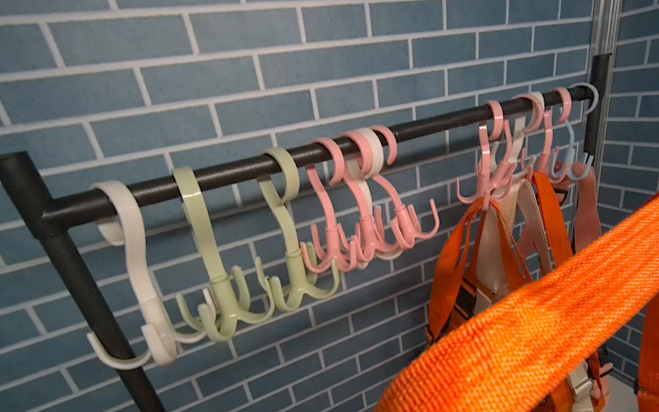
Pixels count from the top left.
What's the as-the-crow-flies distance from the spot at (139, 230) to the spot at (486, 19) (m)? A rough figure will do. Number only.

0.57

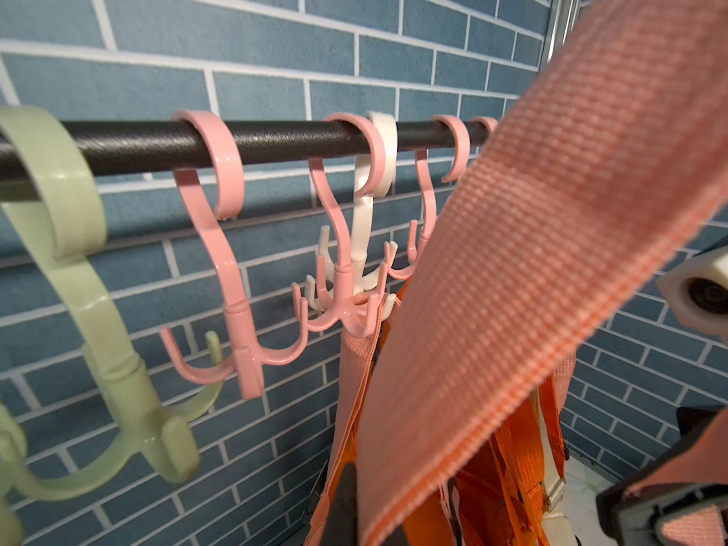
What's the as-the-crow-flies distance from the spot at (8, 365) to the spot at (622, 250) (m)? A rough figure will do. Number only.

0.38

